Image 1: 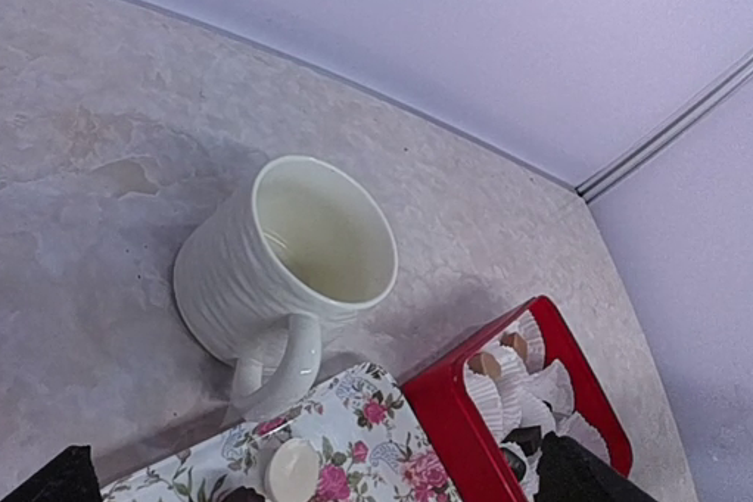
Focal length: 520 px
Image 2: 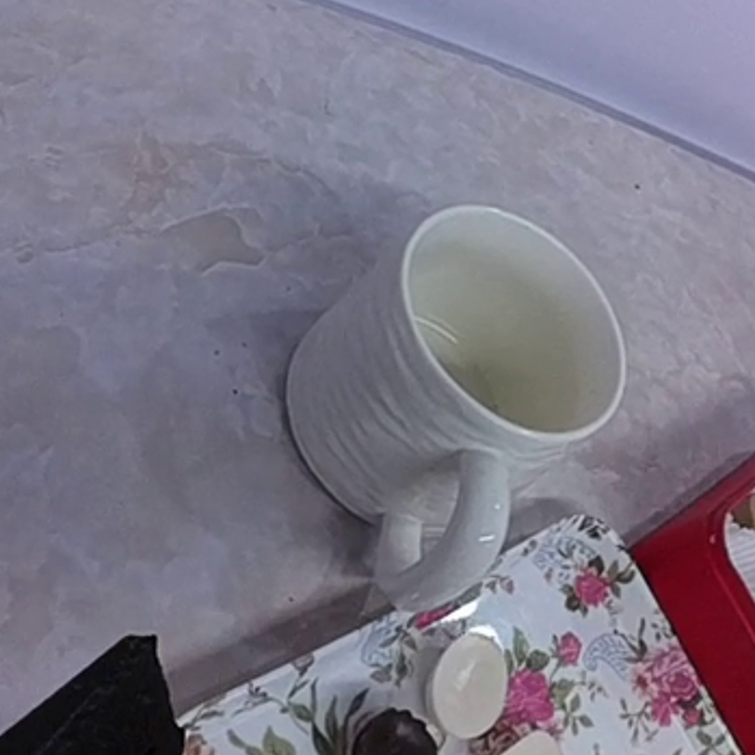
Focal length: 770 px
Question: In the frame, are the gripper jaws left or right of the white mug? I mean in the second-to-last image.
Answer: Right

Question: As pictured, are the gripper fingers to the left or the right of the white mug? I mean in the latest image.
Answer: Left

